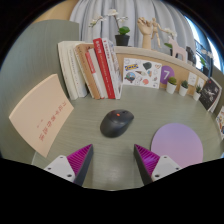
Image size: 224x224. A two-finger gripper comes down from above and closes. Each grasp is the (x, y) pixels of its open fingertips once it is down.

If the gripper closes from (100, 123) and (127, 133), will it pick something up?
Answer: Yes

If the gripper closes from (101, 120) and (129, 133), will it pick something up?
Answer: Yes

